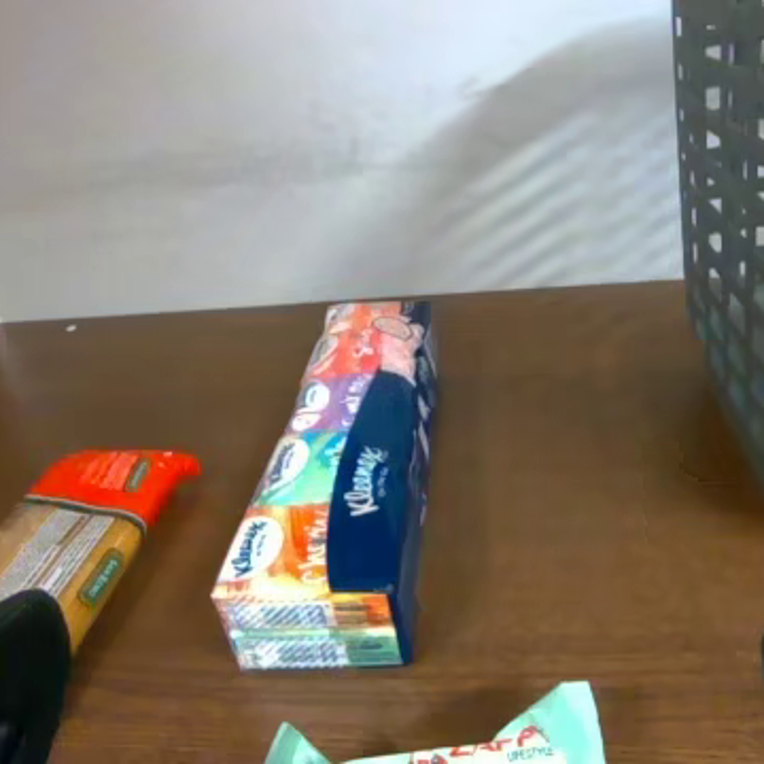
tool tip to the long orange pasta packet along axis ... 18.5 centimetres
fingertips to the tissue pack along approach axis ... 17.7 centimetres
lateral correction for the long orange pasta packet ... left
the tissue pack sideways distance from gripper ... left: 4.1 centimetres
